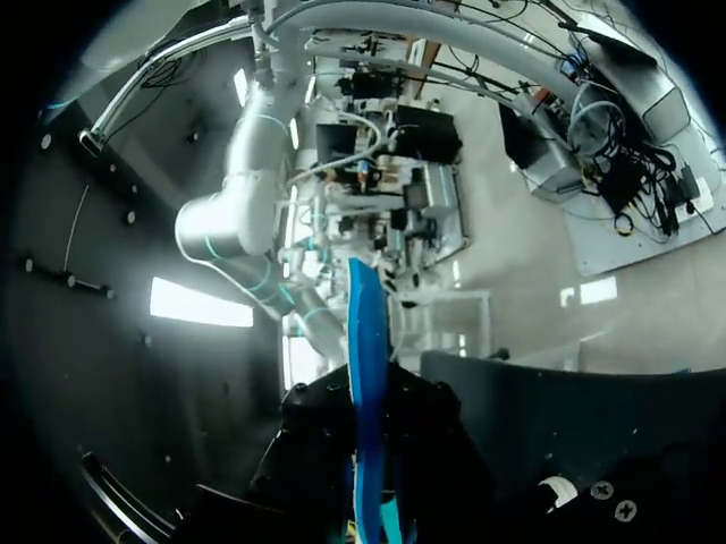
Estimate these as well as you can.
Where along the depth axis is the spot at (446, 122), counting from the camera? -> 169.7 cm
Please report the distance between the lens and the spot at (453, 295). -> 143.7 cm
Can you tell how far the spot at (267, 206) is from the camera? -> 36.3 cm
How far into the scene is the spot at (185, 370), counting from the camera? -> 227.0 cm
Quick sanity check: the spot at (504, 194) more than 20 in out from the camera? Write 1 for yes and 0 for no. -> 1
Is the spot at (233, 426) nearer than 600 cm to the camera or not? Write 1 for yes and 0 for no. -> 1
